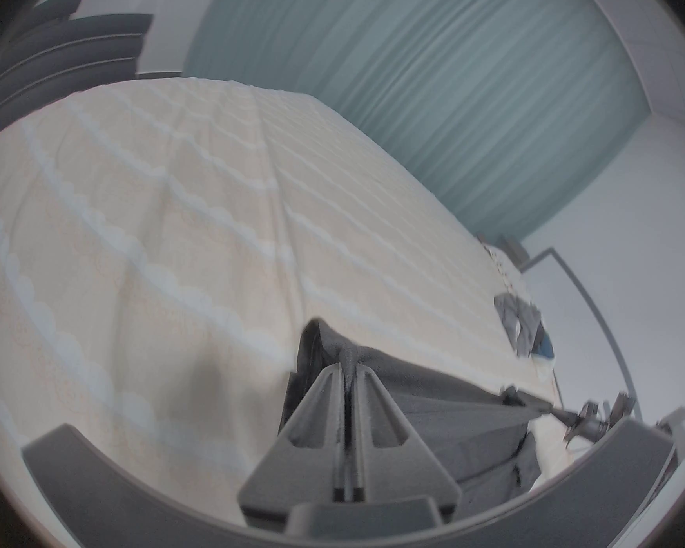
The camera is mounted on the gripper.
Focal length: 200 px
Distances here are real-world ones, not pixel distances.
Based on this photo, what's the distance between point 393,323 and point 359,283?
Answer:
6.3 cm.
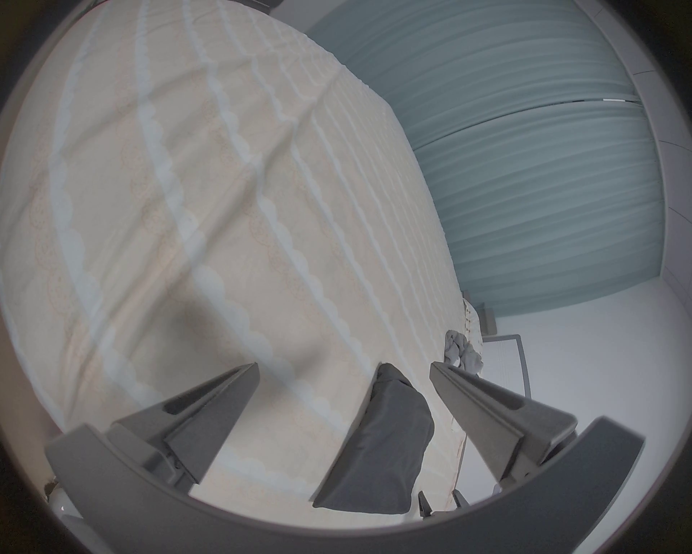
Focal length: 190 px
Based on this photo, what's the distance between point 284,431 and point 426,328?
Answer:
40.0 cm.
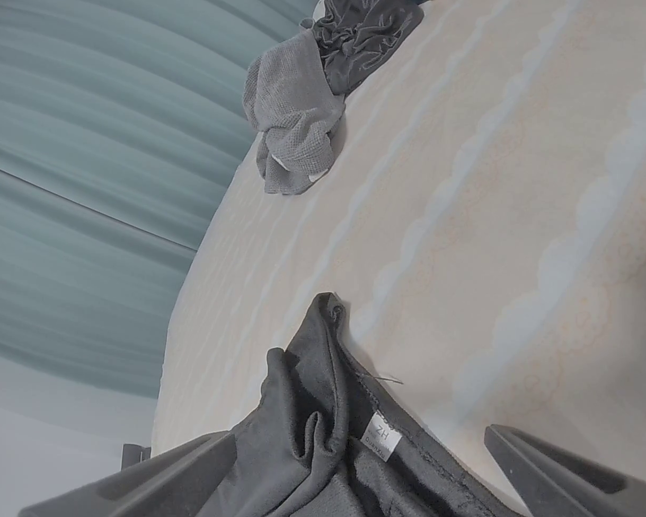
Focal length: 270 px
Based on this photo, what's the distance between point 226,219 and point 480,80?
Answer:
75.6 cm.
